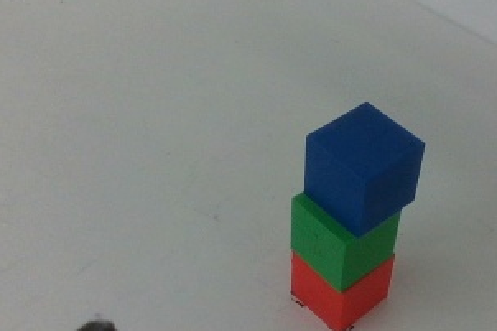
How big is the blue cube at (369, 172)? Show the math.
Physical span ≈ 6.9 cm
Edges: (320, 129), (405, 204)
Apparent span = √((405 − 320)² + (204 − 129)²) = 113 px
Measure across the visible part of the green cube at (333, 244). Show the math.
Physical span ≈ 6.5 cm
Edges: (292, 236), (389, 256)
Apparent span = √((389 − 292)² + (256 − 236)²) = 99 px
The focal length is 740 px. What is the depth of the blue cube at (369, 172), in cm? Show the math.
Distance from the camera = focal length × physical span / apparent span = 740 × 6.9 / 113 = 45.2 cm
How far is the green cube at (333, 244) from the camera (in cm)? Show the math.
Distance from the camera = focal length × physical span / apparent span = 740 × 6.5 / 99 = 48.6 cm
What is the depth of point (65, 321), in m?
0.513
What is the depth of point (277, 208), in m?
0.588
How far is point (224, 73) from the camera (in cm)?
69.5
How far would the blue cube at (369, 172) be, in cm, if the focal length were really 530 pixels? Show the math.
Distance from the camera = focal length × physical span / apparent span = 530 × 6.9 / 113 = 32.4 cm
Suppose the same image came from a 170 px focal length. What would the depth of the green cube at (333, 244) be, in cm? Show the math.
Distance from the camera = focal length × physical span / apparent span = 170 × 6.5 / 99 = 11.2 cm
